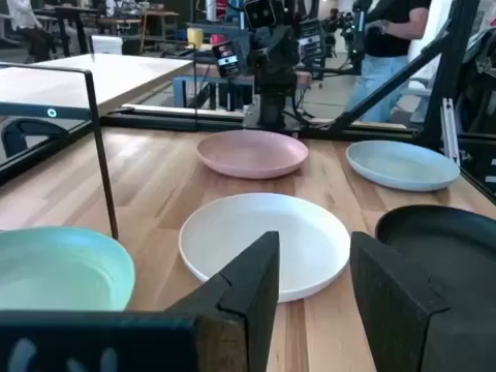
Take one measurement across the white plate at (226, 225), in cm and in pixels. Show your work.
Real span ~ 18.6 cm
Edge pixels: (186, 221), (344, 266)
Apparent span = sqrt((344 - 186)**2 + (266 - 221)**2) = 164 px
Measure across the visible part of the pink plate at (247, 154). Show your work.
Real span ~ 19.1 cm
Edge pixels: (198, 154), (307, 154)
Apparent span = 307 - 198 = 109 px
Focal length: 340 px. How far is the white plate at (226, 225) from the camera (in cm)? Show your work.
Distance = focal length * real span / apparent span = 340 * 18.6 / 164 = 38.6 cm
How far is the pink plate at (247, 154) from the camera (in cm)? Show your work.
Distance = focal length * real span / apparent span = 340 * 19.1 / 109 = 59.6 cm
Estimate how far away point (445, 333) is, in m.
0.06
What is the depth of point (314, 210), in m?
0.44
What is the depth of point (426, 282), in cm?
7.1
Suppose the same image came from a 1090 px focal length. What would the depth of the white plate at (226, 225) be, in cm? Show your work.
Distance = focal length * real span / apparent span = 1090 * 18.6 / 164 = 123.6 cm
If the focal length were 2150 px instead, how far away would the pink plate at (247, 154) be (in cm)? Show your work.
Distance = focal length * real span / apparent span = 2150 * 19.1 / 109 = 376.7 cm
